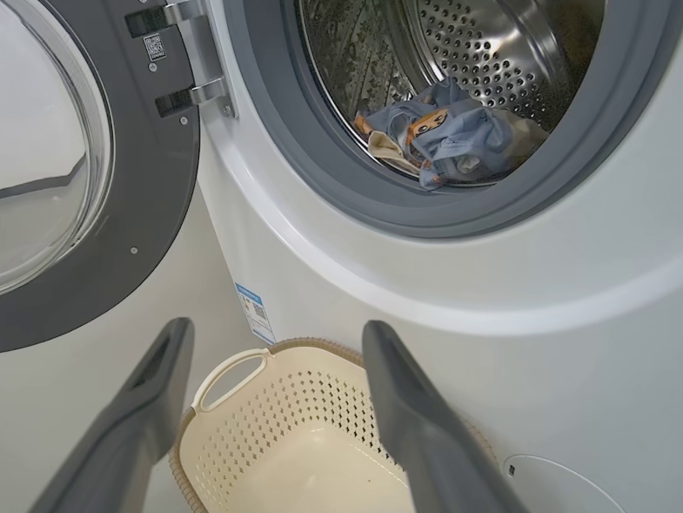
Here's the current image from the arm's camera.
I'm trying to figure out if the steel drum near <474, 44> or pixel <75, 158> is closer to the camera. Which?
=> pixel <75, 158>
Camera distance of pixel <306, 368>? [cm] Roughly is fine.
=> approximately 51cm
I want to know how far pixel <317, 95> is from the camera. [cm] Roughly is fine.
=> approximately 43cm
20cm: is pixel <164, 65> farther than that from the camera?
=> yep
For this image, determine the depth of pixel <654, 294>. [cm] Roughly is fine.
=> approximately 24cm
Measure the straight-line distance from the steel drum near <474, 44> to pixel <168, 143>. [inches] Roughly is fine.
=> approximately 16in
